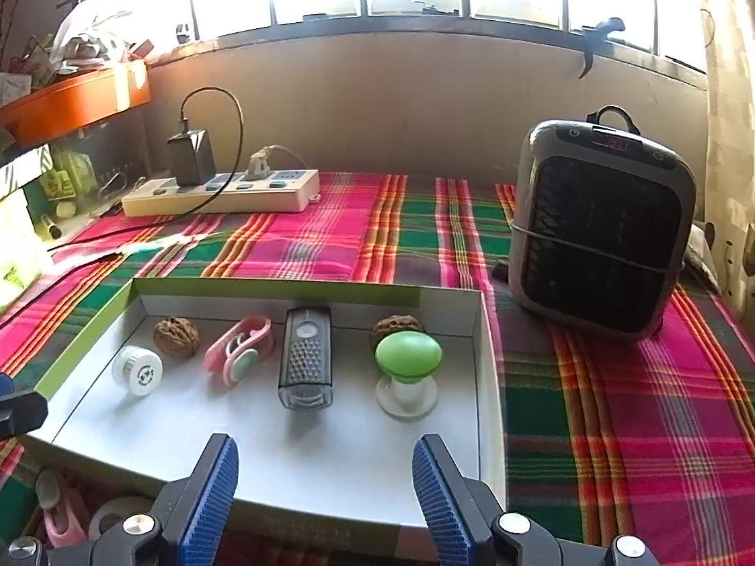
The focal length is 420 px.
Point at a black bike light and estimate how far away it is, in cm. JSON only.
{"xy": [306, 358], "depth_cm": 21.4}
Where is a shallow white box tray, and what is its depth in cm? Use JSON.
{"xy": [258, 480], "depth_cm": 18.5}
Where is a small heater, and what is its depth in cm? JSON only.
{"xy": [604, 225], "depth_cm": 19.0}
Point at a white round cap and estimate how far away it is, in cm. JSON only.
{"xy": [137, 366], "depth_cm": 22.0}
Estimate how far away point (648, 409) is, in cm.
18.7
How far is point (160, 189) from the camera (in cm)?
48.2
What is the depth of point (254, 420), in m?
0.21
